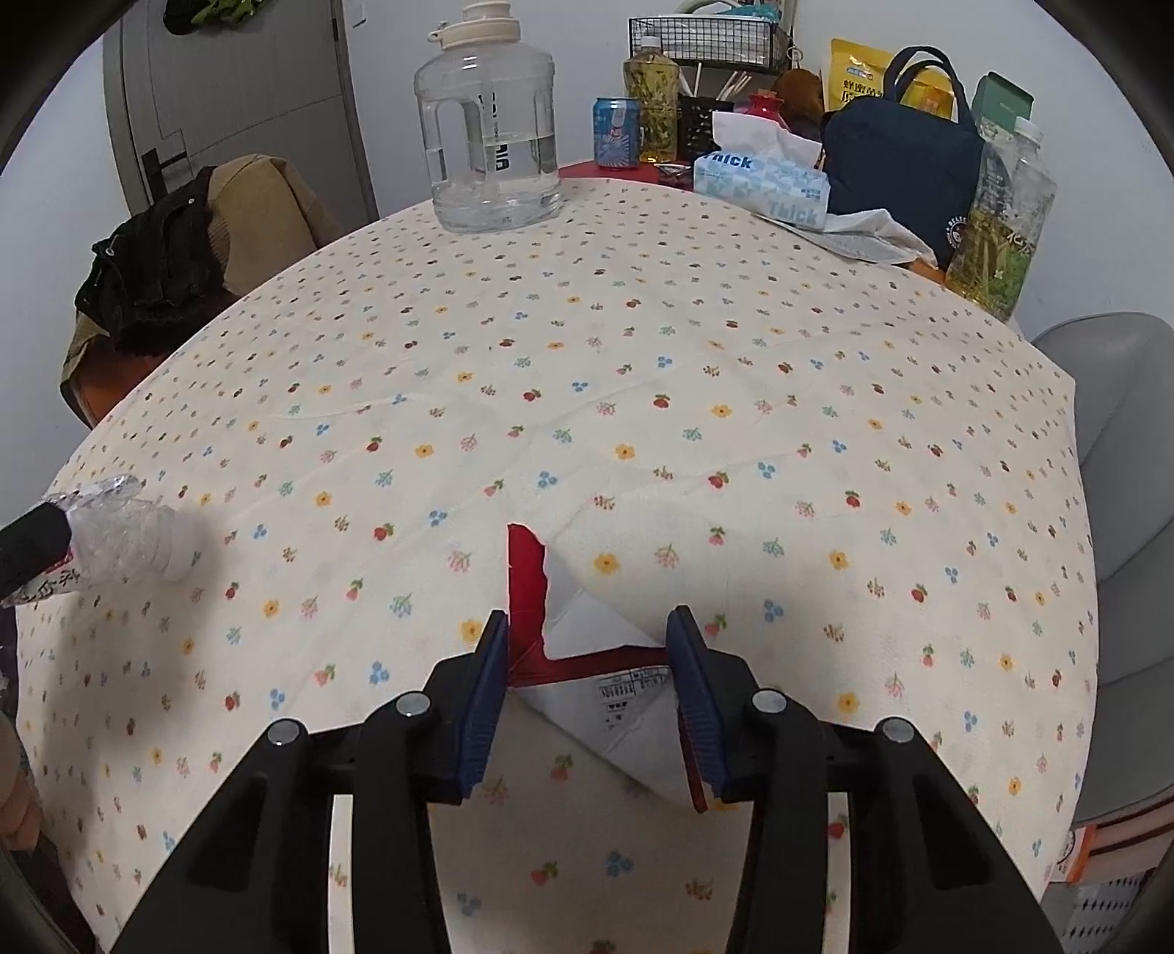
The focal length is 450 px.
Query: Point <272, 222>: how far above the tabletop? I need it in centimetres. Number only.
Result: 3.7
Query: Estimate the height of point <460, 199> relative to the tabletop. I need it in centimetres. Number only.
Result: 3.1
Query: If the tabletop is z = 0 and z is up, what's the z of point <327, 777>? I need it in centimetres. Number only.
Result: 4.8
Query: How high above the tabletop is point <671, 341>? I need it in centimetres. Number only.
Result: 0.0
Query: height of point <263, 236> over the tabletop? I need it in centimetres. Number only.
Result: 2.5
